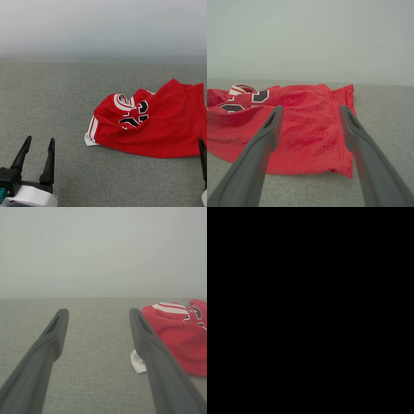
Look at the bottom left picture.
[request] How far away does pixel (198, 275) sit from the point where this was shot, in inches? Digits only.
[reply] 27.4
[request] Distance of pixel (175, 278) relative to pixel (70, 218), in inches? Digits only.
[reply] 20.1
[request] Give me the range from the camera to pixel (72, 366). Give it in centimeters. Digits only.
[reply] 24.6
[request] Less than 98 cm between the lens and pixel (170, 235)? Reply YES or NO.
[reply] YES
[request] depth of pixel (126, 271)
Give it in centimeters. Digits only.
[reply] 64.5
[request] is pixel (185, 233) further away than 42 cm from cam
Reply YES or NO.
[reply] YES
